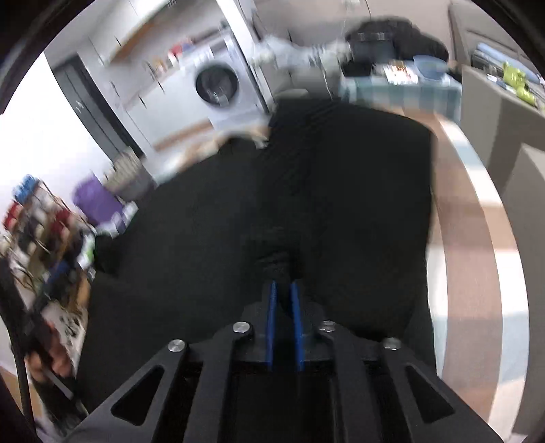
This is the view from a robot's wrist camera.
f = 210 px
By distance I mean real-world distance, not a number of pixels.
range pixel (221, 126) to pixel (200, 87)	53 cm.
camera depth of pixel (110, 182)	135 cm.
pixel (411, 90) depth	67 cm.
